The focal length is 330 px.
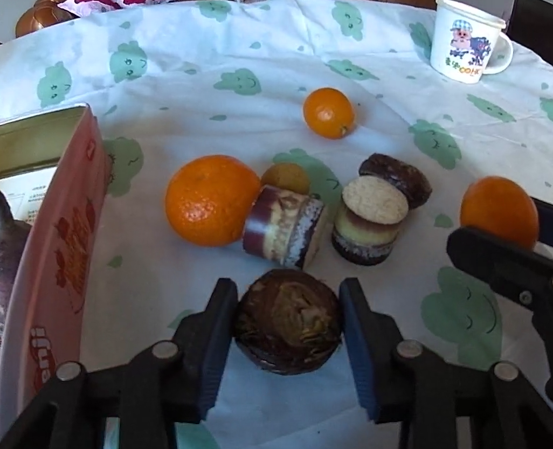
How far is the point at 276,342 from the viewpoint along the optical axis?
9.9cm

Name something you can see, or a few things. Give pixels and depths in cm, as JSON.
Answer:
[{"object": "white mug", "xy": [470, 43], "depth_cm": 30.5}, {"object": "pink tin", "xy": [68, 246], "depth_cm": 12.9}, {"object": "small yellowish round fruit", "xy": [287, 177], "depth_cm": 17.0}, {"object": "dark brown round fruit", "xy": [288, 327], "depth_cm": 9.9}, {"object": "bench", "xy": [243, 62], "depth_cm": 32.3}, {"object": "small orange", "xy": [330, 114], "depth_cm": 21.6}]

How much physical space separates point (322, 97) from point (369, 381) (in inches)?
7.65

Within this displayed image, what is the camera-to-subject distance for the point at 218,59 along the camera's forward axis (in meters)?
0.332

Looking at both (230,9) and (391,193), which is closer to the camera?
(391,193)

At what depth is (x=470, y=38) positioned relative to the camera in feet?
0.982

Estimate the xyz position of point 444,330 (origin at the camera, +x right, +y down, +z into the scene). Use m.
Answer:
(0.077, 0.050, 0.132)

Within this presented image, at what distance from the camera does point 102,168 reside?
18.2 centimetres

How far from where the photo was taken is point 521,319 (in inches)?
5.17

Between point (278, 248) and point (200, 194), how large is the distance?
1.64 inches

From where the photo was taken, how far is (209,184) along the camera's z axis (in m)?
0.143

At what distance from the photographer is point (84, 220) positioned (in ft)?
0.493

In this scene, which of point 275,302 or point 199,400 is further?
point 275,302

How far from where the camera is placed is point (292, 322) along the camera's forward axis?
3.92 inches

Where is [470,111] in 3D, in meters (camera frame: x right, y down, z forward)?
(0.204, -0.116, 0.287)

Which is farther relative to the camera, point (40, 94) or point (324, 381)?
point (40, 94)

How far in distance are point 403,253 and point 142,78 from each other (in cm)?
29.4

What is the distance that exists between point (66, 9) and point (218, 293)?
2.623 metres
